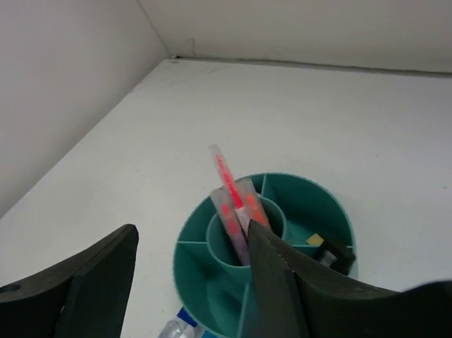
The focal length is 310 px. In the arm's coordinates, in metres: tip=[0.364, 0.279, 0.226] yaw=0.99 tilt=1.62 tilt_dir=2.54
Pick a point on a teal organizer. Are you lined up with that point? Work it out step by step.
Teal organizer: pixel (214, 288)
Spot straight below the gripper: (251, 305)
Gap right in the image ≈ -0.051 m
Gap up in the image ≈ 0.051 m
Image right, in the arm's axes = (cos(yaw), sin(yaw)) = (cos(0.99), sin(0.99)) = (0.549, 0.836)
Image up, in the arm's axes = (-sin(yaw), cos(yaw)) = (-0.836, 0.549)
Move = gap right × image right + gap up × image up = -0.051 × (0.549, 0.836) + 0.051 × (-0.836, 0.549) = (-0.071, -0.015) m
New position = tip + move = (0.364, 0.279) + (-0.071, -0.015) = (0.293, 0.264) m
Distance to move = √((-0.071)² + (-0.015)²) = 0.073 m
Lined up (within 0.02 m)? 0.073 ≥ 0.02, so no
